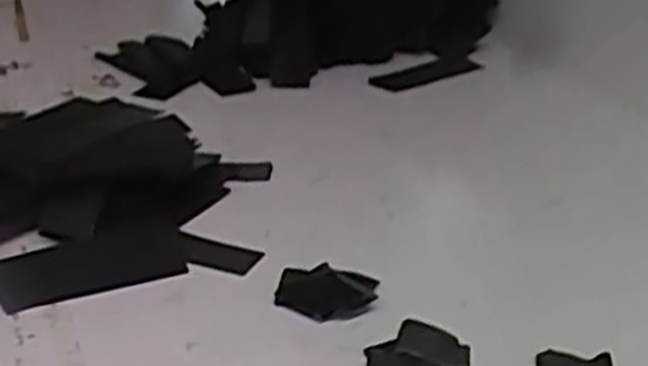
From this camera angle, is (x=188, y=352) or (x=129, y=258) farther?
(x=129, y=258)

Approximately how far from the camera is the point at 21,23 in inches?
64.25

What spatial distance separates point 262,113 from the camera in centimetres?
118.0

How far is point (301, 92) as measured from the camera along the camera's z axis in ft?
4.065

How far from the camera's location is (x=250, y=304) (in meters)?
0.742

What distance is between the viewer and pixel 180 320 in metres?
0.724

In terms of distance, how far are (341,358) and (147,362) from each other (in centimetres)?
14.0

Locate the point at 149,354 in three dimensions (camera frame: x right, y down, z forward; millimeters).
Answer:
(-129, 126, 675)

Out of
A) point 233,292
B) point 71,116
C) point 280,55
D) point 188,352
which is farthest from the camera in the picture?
point 280,55

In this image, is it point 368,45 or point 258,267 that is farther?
point 368,45

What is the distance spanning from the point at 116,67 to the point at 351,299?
0.803m

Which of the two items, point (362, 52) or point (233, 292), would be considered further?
point (362, 52)

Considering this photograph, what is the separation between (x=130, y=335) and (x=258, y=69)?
66.6cm

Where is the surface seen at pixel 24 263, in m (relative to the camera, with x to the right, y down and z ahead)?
(-0.253, 0.068, 0.769)

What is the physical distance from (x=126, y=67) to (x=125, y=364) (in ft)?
2.704

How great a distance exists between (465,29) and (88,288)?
0.841 metres

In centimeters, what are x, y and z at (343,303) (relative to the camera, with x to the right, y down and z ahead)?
(1.6, 9.5, 73.1)

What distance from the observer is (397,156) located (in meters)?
1.020

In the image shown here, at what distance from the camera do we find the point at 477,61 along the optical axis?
140.1cm

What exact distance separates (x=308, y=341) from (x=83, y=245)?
0.233m

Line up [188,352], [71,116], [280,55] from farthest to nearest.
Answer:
[280,55] → [71,116] → [188,352]

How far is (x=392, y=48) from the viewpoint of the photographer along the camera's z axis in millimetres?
1374

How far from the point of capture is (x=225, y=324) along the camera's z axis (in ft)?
2.356
